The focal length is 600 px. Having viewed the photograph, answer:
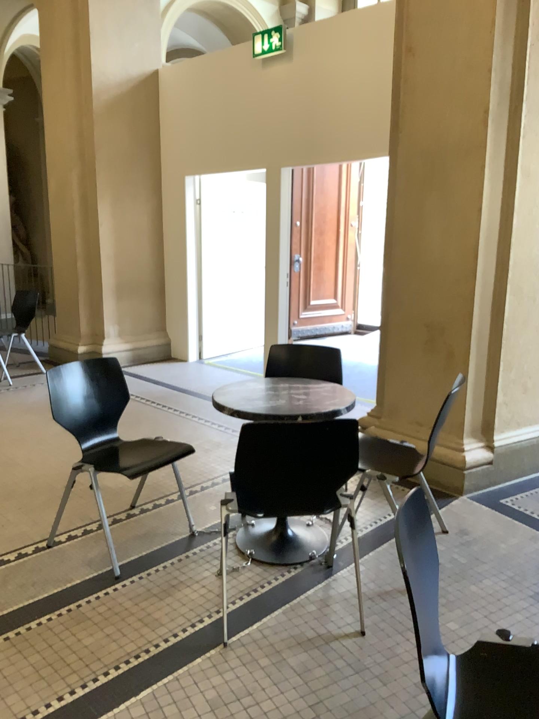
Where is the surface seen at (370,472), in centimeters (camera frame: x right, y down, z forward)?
(45, 52, 273)

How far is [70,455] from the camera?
390 centimetres

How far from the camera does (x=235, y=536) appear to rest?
109 inches

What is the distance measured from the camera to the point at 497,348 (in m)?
3.40

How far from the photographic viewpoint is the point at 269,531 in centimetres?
276

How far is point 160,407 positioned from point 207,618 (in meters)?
2.65

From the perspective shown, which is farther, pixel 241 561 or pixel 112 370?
pixel 112 370

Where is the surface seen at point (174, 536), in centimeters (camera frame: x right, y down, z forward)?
(-46, 85, 287)

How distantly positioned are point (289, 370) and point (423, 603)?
70.6 inches

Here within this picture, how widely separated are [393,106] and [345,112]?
57.3 inches

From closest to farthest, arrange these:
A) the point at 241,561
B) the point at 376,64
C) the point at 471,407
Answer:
the point at 241,561
the point at 471,407
the point at 376,64

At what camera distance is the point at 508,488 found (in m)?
3.38

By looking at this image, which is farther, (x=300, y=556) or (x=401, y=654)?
(x=300, y=556)

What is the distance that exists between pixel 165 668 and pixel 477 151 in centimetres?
279

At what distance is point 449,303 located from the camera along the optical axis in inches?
132

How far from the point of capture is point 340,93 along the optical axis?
4.83 m

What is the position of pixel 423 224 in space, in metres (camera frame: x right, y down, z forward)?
(0.86, -0.75, 3.39)

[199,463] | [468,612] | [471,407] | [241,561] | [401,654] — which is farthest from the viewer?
[199,463]

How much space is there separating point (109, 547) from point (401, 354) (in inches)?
79.4

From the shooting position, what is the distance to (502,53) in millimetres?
3070

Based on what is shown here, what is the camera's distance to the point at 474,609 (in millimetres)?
2316

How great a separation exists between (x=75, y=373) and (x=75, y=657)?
1.21m

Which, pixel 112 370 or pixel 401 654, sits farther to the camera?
pixel 112 370
